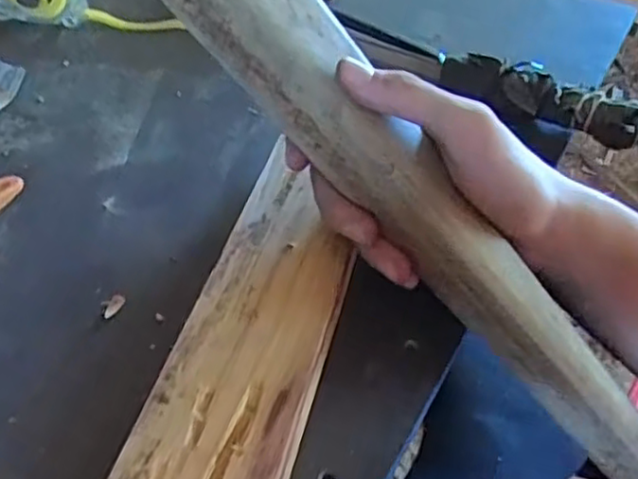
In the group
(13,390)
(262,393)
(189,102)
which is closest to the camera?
(262,393)

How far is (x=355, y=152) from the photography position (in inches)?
11.19

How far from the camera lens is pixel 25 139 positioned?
419mm

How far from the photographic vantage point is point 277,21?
278 millimetres

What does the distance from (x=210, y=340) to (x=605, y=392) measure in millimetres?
173

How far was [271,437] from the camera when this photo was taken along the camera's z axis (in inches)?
10.36

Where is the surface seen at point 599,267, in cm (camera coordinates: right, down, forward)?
(13.2, 1.3, 31.5)

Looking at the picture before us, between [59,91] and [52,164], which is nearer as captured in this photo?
[52,164]

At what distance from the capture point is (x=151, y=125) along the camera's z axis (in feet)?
1.39

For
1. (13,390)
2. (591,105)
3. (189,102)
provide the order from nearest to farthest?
1. (13,390)
2. (591,105)
3. (189,102)

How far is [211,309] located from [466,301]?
0.360 feet

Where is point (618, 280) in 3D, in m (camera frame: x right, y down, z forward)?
(0.142, 0.020, 0.317)

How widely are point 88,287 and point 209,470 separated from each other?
0.417 ft

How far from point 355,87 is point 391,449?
0.487ft

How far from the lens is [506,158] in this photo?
28.1cm

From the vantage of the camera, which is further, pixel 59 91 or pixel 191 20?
pixel 59 91

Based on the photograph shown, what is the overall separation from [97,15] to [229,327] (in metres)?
0.32

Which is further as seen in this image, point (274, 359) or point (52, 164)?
point (52, 164)

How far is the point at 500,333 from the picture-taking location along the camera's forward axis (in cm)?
29.7

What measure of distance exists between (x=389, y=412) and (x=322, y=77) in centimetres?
14.3

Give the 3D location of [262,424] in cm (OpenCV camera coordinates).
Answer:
(-2.1, 6.9, 26.6)

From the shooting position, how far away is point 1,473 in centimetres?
28.1

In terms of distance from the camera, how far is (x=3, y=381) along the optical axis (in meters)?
0.31
